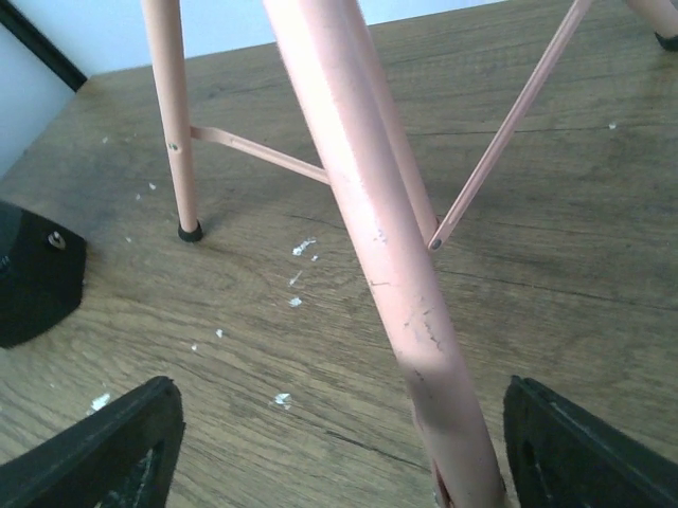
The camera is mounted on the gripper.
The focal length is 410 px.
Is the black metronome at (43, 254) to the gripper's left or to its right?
left

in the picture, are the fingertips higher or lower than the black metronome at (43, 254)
lower

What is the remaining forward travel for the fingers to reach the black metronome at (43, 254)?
~27.2 cm

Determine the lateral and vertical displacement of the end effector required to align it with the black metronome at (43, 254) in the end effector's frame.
left 28.0 cm; down 9.2 cm

